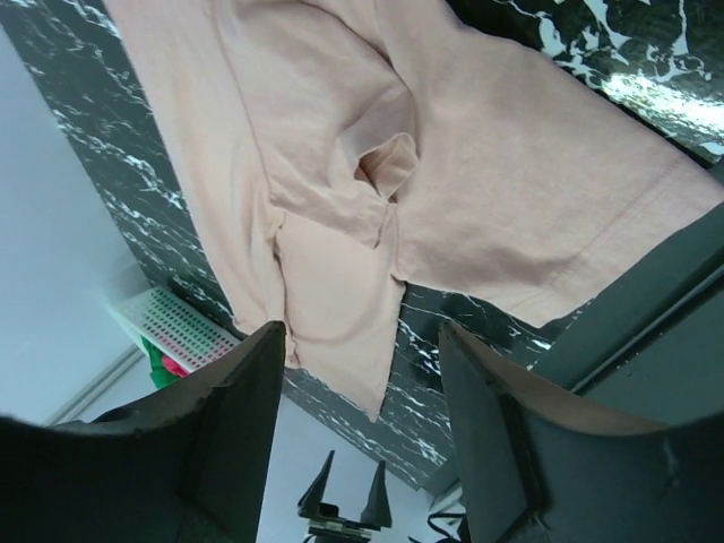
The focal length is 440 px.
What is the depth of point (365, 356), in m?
0.54
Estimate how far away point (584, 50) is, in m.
0.19
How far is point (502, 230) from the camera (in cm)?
28.3
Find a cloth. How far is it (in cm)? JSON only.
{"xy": [363, 147], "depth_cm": 24.8}
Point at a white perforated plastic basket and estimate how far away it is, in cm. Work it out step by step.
Pixel: (154, 316)
Opposite edges: (159, 348), (188, 306)
Apparent span = √((188 − 159)² + (348 − 306)²) = 51 px
True span ≈ 9.9 cm
Depth = focal length × true span ÷ apparent span = 440 × 9.9 ÷ 51 = 85.4 cm
